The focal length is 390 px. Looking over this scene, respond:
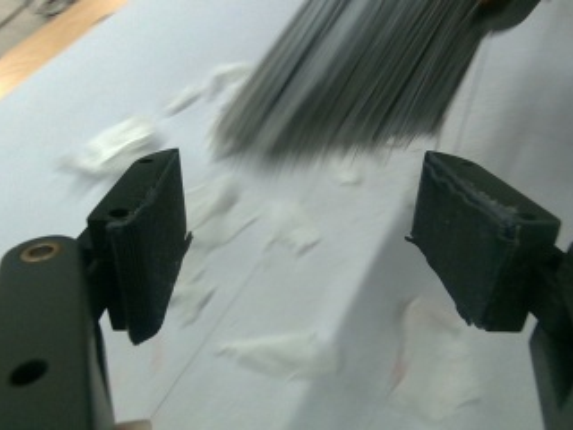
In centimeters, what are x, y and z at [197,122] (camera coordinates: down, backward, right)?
(-7.1, -29.9, -6.9)

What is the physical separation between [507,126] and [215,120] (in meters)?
0.208

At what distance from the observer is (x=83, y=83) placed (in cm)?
34.0

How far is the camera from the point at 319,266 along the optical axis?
0.228 metres

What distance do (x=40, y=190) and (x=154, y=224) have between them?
244 millimetres

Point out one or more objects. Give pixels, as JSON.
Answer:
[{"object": "blurred bristles", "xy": [362, 81]}]

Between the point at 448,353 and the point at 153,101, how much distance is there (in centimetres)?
27.9

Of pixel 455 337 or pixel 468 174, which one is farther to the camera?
pixel 455 337

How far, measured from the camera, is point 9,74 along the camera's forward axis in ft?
1.291

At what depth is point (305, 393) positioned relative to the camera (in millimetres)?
193

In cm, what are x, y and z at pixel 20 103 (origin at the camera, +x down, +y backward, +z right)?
(-9.9, -33.5, -23.5)

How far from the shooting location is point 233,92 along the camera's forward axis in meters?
0.311

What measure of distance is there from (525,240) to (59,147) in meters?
0.322

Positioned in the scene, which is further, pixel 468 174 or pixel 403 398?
pixel 403 398

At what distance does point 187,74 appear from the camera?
33.1cm

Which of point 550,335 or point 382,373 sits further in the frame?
point 382,373

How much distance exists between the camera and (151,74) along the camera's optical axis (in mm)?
337

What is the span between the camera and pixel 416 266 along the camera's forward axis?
221 millimetres
